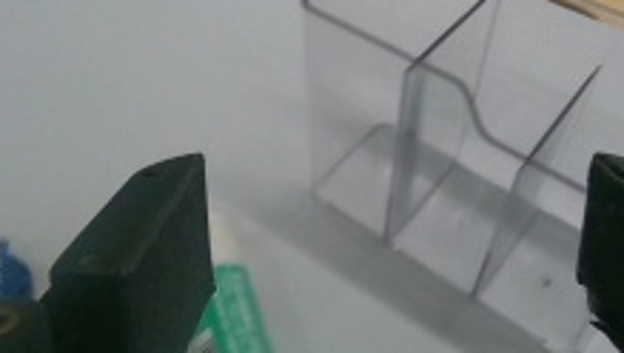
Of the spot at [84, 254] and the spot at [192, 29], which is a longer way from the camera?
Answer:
the spot at [192, 29]
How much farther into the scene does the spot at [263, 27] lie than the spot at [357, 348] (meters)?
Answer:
0.117 meters
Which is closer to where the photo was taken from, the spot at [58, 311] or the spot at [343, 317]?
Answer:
the spot at [58, 311]
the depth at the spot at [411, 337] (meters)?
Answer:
0.232 meters
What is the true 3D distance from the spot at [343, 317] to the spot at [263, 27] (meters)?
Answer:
0.180 meters
